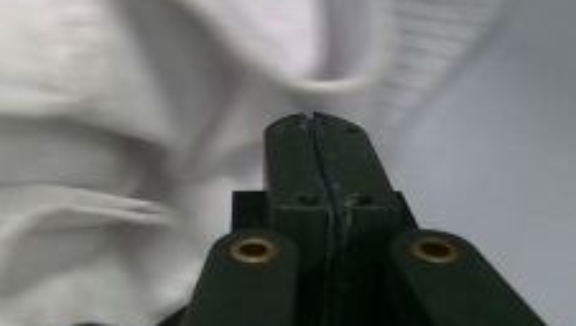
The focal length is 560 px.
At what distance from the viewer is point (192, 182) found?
0.118 m

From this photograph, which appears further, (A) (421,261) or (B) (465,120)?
(B) (465,120)

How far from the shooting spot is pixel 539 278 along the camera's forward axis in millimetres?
146

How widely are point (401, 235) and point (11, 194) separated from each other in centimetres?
6.6

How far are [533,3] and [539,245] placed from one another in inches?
3.47

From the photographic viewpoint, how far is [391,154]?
0.155 meters

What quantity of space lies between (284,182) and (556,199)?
101mm

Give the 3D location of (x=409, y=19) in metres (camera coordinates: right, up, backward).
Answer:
(0.037, 0.045, -0.172)

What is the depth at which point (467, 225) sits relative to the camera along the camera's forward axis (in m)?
0.148

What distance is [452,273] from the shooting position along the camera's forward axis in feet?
0.225

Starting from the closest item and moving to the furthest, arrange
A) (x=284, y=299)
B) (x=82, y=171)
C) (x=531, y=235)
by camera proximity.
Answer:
(x=284, y=299)
(x=82, y=171)
(x=531, y=235)

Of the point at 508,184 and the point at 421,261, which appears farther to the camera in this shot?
the point at 508,184

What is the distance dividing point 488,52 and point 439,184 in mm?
53

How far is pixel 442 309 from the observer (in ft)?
0.205

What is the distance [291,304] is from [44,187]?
5.6cm

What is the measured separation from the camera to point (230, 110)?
0.398 ft

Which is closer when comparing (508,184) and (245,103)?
(245,103)

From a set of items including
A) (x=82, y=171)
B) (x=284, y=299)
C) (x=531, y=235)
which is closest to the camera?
(x=284, y=299)

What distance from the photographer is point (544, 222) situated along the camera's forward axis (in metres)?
0.152

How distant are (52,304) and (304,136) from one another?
5.3 cm

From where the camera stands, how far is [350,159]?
0.093m

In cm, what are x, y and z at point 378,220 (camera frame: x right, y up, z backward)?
(1.2, -0.8, -7.9)

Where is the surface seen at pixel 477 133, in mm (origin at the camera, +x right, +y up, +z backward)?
(54, 9, -162)
